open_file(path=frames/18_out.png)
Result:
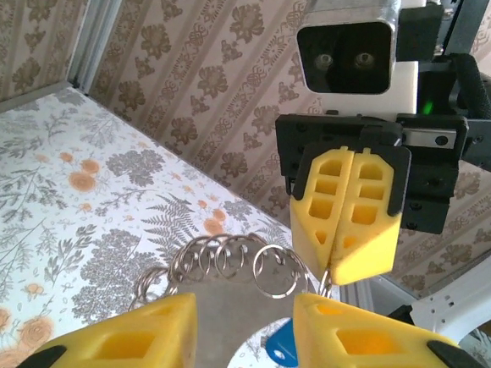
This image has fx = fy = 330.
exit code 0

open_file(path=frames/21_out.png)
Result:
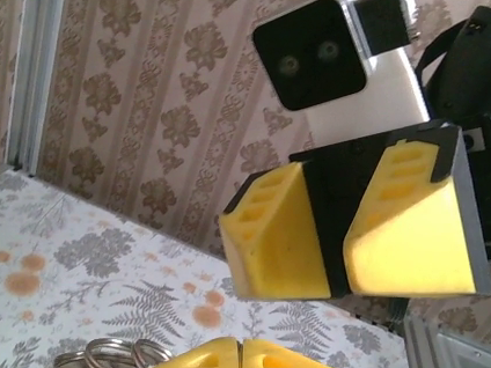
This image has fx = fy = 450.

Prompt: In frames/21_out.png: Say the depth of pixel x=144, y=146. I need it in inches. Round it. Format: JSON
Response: {"estimate_in": 30}

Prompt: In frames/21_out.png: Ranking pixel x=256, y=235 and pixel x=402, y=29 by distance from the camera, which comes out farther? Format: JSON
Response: {"estimate": "pixel x=402, y=29"}

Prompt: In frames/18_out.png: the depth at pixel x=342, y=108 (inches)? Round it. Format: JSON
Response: {"estimate_in": 8}

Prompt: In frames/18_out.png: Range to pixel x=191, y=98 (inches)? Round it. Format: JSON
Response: {"estimate_in": 28}

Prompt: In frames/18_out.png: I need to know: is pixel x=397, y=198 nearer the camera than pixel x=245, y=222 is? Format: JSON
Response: {"estimate": true}

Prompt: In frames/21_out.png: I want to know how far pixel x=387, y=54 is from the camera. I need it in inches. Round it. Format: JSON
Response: {"estimate_in": 7}

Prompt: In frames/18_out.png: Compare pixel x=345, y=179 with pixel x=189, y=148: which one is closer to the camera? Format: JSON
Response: {"estimate": "pixel x=345, y=179"}

